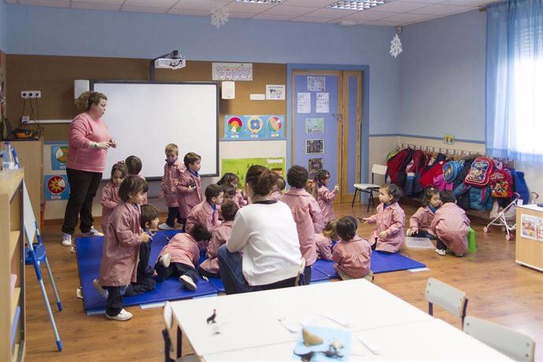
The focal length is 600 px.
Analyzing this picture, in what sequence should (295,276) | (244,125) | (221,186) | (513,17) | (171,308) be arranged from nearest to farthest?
(171,308), (295,276), (221,186), (513,17), (244,125)

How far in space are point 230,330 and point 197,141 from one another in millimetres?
5704

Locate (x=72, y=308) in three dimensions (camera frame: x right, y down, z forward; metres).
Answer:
(-1.47, 0.94, 4.47)

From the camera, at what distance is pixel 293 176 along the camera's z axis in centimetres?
507

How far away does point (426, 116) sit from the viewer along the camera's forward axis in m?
8.68

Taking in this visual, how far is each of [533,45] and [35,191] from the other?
557 cm

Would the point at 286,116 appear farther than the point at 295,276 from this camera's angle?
Yes

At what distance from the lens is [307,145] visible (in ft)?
28.9

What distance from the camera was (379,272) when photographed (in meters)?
5.37

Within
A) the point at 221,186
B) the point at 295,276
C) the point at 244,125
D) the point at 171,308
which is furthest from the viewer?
the point at 244,125

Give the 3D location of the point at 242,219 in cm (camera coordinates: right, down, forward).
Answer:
(-15, 20, 324)

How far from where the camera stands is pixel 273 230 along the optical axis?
10.7 feet

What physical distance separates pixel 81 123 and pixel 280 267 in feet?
11.7

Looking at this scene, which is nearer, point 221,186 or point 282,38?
point 221,186

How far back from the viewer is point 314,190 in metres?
6.37

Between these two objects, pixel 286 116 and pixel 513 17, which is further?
pixel 286 116

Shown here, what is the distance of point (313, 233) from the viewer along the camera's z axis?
4.85 meters

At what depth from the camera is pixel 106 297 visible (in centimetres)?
448

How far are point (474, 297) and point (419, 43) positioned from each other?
16.3 ft

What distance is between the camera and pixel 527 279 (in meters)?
5.21

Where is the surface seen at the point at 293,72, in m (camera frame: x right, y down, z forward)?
(0.32, -1.54, 8.60)

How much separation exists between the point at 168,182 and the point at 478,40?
4.24 meters

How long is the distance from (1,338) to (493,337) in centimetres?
213
